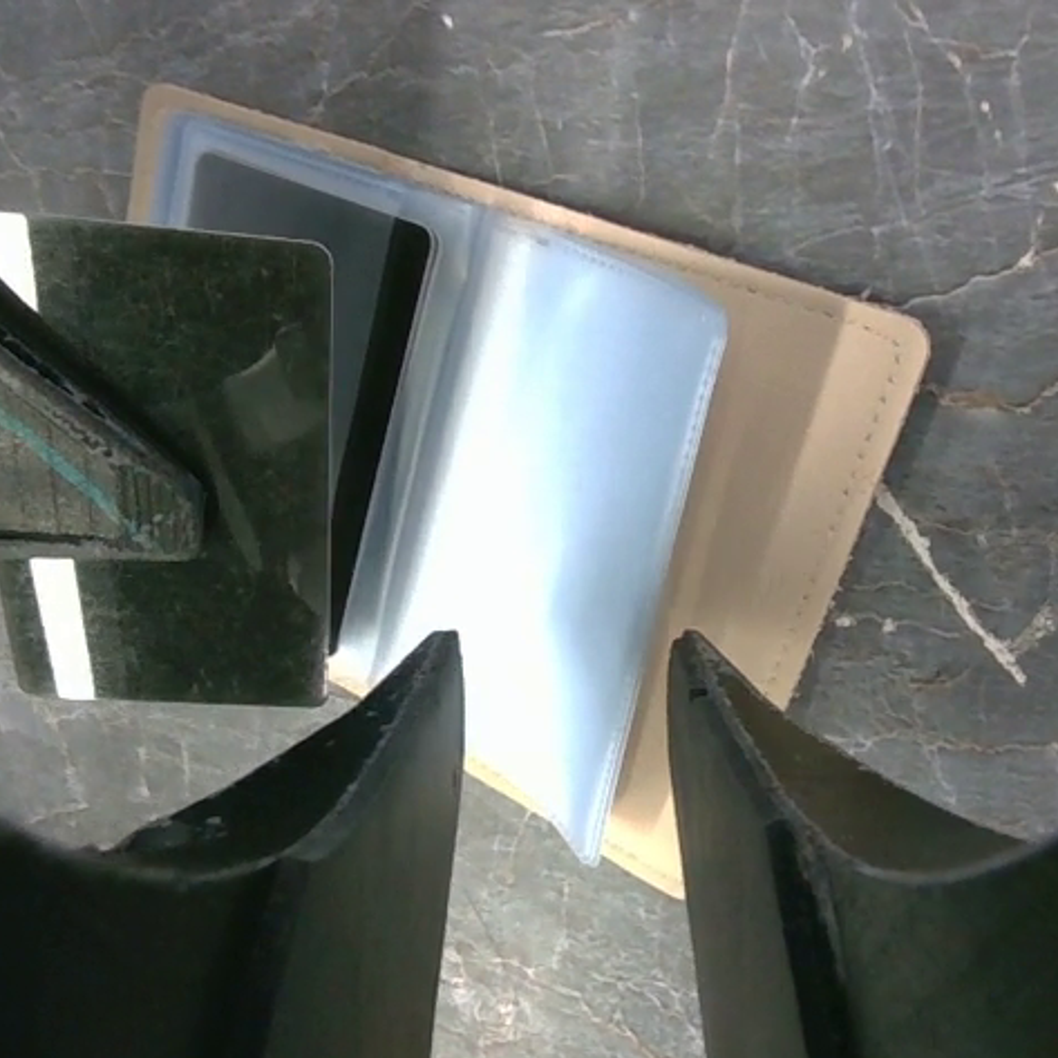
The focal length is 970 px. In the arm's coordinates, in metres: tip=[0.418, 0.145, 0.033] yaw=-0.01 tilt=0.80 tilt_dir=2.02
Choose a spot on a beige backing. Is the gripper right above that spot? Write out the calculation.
Beige backing: pixel (826, 356)
Where the gripper would land: (602, 624)
Error right in the image: about 0.033 m
Error up in the image: about 0.044 m
Image right, in the arm's axes = (cos(yaw), sin(yaw)) = (cos(-0.01), sin(-0.01)) = (1.000, -0.010)
Image up, in the arm's axes = (-sin(yaw), cos(yaw)) = (0.010, 1.000)
Move = error right * image right + error up * image up = 0.033 * (1.000, -0.010) + 0.044 * (0.010, 1.000) = (0.033, 0.044) m
New position = tip + move = (0.418, 0.145) + (0.033, 0.044) = (0.451, 0.189) m
Length of the move = sqrt(0.033^2 + 0.044^2) = 0.055 m
Lined up (within 0.02 m)? 0.055 >= 0.02, so no
